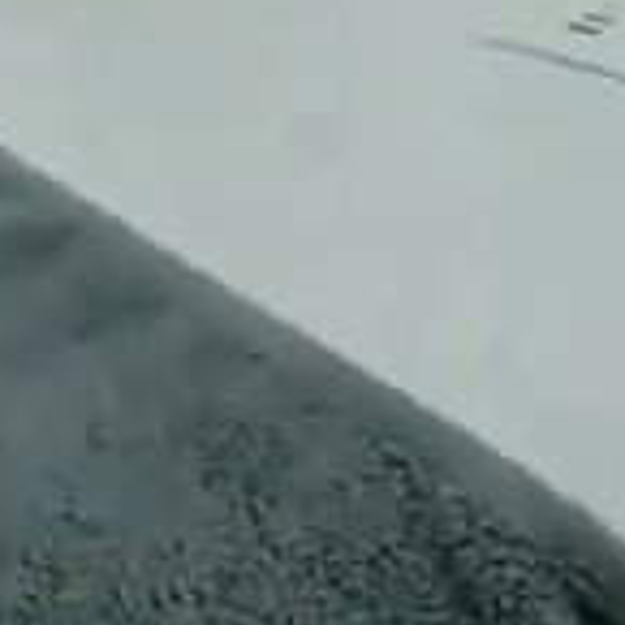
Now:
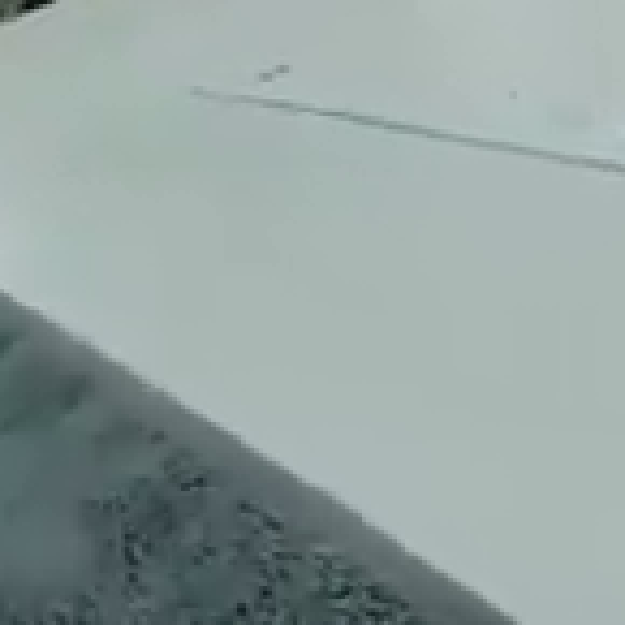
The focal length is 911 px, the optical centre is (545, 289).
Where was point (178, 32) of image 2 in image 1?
out of view
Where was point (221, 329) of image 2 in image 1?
out of view
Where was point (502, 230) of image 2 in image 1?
out of view
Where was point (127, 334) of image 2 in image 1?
out of view
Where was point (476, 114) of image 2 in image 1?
out of view
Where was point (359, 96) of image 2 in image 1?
out of view
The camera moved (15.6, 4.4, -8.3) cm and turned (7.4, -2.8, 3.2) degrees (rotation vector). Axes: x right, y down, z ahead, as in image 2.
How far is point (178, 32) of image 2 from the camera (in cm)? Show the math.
In image 1: out of view, so can't triangulate
Estimated depth ≈ 53.7 cm
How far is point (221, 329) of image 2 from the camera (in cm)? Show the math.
In image 1: out of view, so can't triangulate
Estimated depth ≈ 22.9 cm
